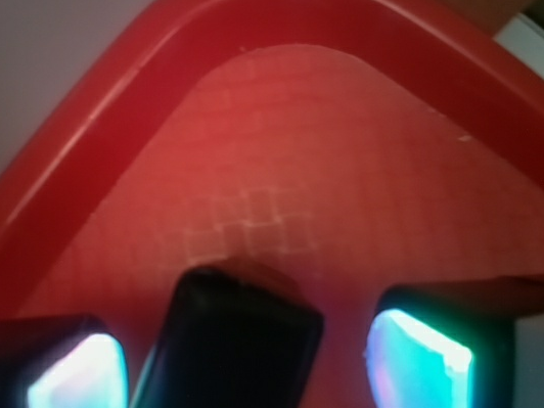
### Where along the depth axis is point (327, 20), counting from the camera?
9.6 cm

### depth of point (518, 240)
9.6 cm

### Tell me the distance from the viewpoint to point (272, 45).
10.1 cm

